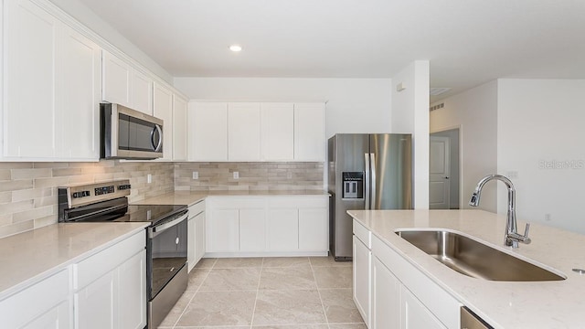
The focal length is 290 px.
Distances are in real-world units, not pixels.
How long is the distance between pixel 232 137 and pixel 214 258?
1.65 metres

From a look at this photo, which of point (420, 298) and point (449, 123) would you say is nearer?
point (420, 298)

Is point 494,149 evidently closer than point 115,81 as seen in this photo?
No

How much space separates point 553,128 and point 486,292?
505 centimetres

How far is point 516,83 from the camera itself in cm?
448

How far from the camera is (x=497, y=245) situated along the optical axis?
4.95 feet

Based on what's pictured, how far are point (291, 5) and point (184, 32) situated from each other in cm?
115

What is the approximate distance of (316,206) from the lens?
3.83 meters

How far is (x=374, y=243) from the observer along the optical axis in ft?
6.17

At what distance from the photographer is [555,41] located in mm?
3037

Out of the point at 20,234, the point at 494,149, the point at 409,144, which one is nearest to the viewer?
the point at 20,234

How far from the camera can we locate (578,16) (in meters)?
2.50

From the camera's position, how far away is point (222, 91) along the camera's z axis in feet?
14.1

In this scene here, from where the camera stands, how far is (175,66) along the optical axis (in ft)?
12.5

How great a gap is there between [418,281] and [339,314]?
4.61 ft

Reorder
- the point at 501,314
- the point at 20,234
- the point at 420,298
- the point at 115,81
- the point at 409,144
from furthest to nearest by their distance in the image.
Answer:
the point at 409,144
the point at 115,81
the point at 20,234
the point at 420,298
the point at 501,314

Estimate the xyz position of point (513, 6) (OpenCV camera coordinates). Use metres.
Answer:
(1.79, -1.28, 2.33)

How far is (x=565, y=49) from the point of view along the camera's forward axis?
3.27 m

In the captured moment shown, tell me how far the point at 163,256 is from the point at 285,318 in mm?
1137

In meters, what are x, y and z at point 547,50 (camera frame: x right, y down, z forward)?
(2.93, -1.31, 3.30)

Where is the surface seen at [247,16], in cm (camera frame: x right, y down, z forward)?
(-39, -128, 248)

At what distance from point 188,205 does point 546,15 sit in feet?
12.3

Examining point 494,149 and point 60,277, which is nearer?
point 60,277
